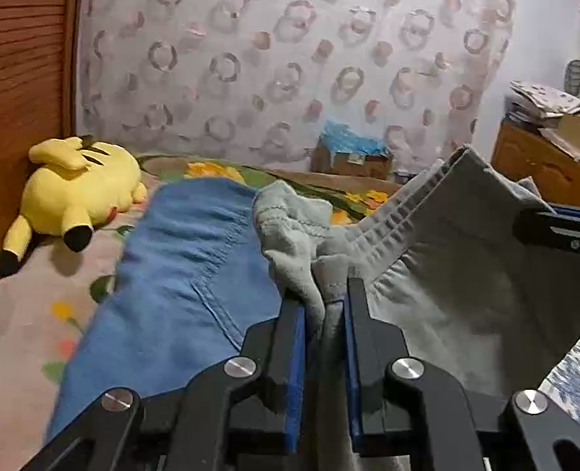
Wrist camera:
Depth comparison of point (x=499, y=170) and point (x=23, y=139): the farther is point (x=499, y=170).
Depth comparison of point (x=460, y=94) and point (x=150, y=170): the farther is point (x=460, y=94).
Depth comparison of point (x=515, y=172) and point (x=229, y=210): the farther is point (x=515, y=172).
